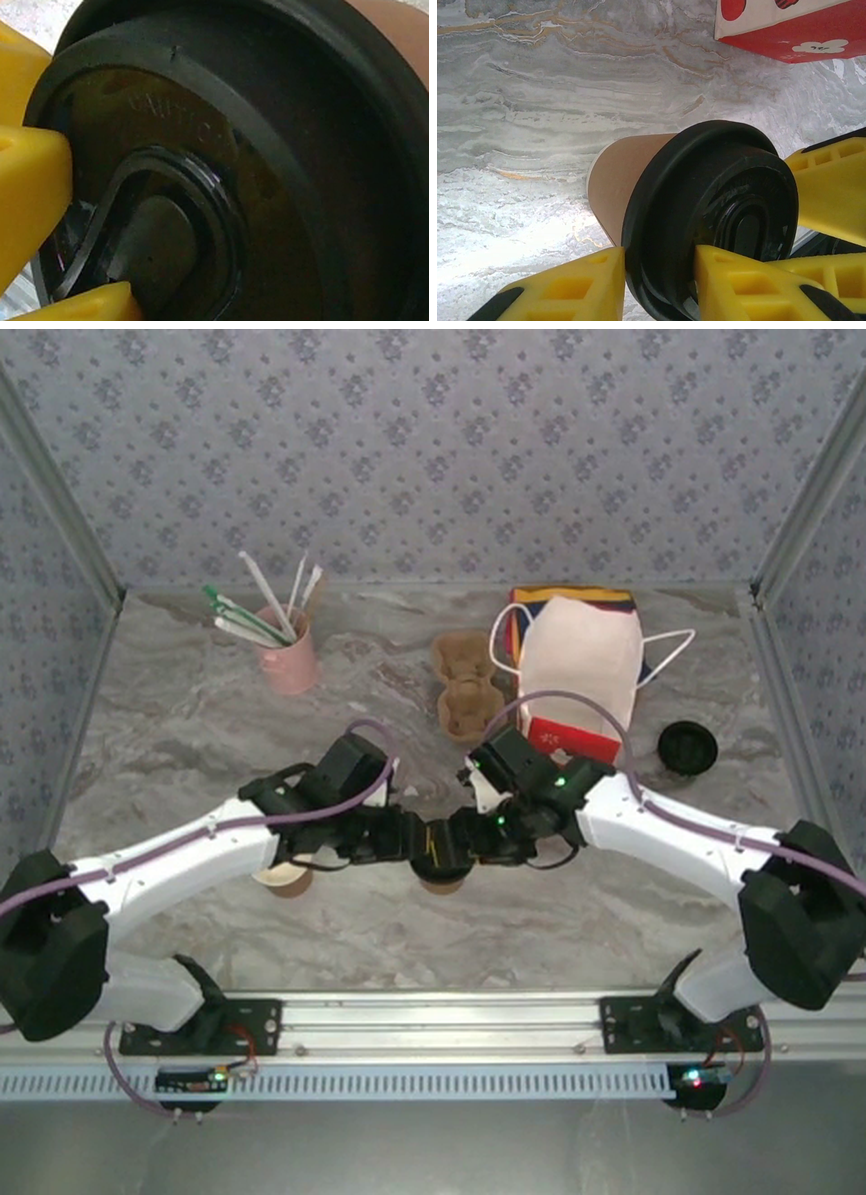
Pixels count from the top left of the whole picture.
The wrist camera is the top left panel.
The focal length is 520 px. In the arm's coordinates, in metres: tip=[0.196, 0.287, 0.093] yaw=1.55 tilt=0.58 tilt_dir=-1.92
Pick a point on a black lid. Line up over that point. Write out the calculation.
Black lid: pixel (292, 188)
Spot straight below the gripper: (285, 304)
Offset right in the image ≈ 0.012 m
Offset up in the image ≈ 0.031 m
Image right, in the arm's axes = (cos(yaw), sin(yaw)) = (cos(1.55), sin(1.55)) = (0.021, 1.000)
Image up, in the arm's axes = (-sin(yaw), cos(yaw)) = (-1.000, 0.021)
Move = offset right · image right + offset up · image up = 0.012 · (0.021, 1.000) + 0.031 · (-1.000, 0.021) = (-0.031, 0.013) m
Goal = tip + move = (0.196, 0.287) + (-0.031, 0.013) = (0.165, 0.300) m
Length of the move = √((-0.031)² + 0.013²) = 0.034 m
Already lined up (within 0.02 m)? 0.034 ≥ 0.02, so no
